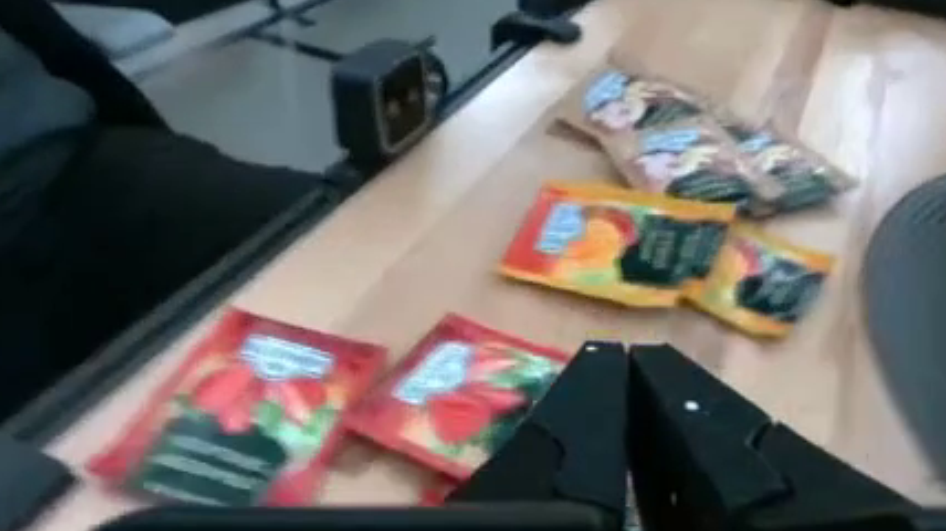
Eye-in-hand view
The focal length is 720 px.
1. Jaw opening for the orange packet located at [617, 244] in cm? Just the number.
8.4
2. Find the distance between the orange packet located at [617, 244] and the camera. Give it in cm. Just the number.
30.8
